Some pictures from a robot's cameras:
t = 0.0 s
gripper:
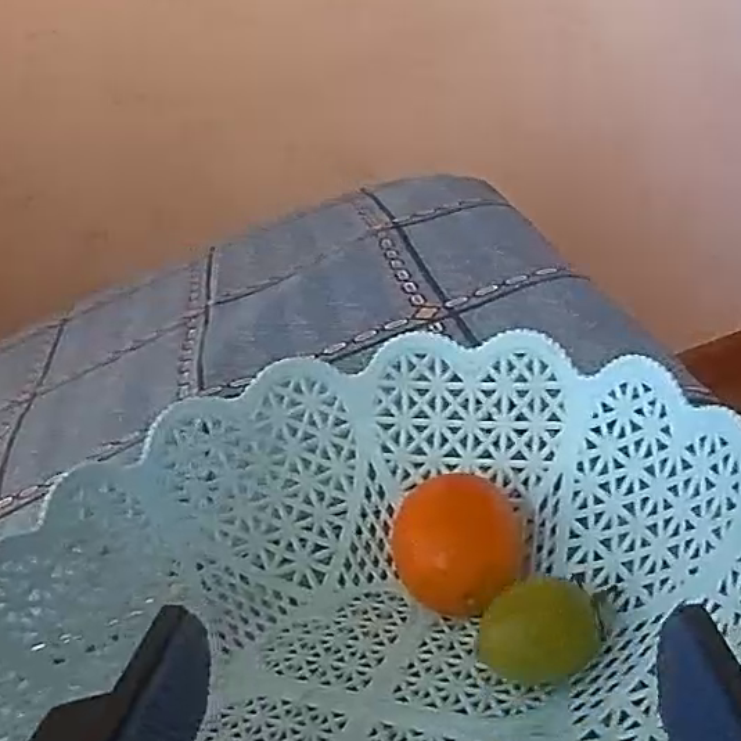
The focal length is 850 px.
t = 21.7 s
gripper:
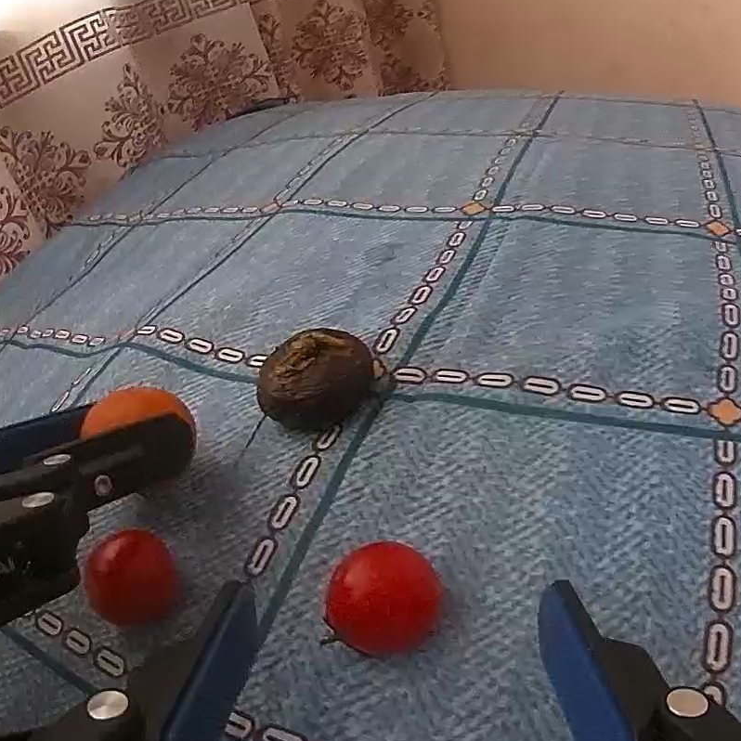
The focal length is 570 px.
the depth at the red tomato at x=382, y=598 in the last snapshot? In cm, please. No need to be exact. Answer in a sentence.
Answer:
I'd estimate 13 centimeters.
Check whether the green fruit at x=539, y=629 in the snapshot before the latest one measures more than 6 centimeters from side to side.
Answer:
No
